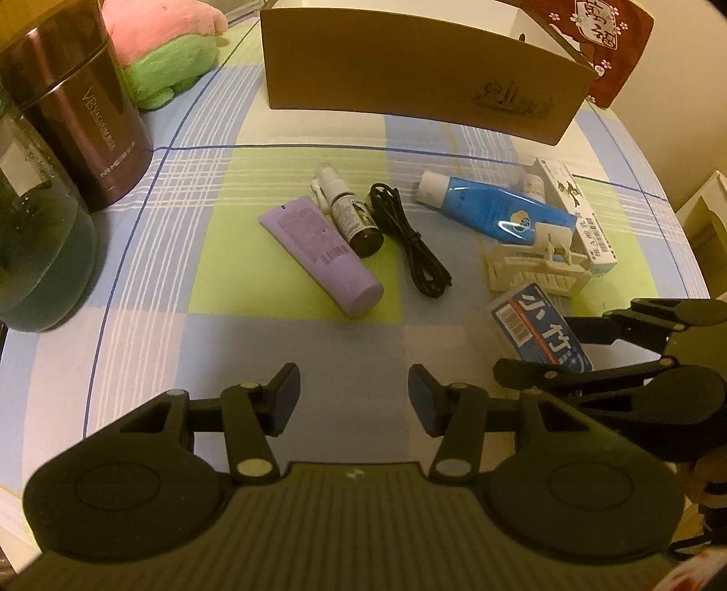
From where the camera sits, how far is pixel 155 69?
259 mm

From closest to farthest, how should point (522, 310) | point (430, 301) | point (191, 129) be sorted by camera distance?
point (522, 310) < point (430, 301) < point (191, 129)

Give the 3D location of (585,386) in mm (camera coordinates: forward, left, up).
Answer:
(124, -105, -45)

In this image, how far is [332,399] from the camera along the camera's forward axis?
0.20 m

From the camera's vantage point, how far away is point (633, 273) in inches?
10.39

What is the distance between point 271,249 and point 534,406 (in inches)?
8.11

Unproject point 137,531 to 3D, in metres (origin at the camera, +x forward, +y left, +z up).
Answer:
(0.036, 0.036, -0.040)

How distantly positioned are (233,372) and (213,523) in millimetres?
166

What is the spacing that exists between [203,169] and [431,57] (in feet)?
0.77

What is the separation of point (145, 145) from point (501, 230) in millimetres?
337

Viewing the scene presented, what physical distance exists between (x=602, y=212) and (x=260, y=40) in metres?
0.53

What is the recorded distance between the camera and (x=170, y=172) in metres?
0.27

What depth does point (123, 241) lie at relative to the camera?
0.24 meters

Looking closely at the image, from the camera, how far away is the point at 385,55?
258mm

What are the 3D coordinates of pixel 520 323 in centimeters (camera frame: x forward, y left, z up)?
(19.6, -10.4, -2.2)

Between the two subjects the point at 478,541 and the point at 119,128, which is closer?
the point at 478,541

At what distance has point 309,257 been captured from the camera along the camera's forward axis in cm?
22.0

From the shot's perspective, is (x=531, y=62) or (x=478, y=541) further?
(x=531, y=62)

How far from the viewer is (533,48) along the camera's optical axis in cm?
22.6

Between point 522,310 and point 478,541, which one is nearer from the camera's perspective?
point 478,541

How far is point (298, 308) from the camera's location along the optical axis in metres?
0.22

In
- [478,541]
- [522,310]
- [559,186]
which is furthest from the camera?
[559,186]

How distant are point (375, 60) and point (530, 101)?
17.0cm
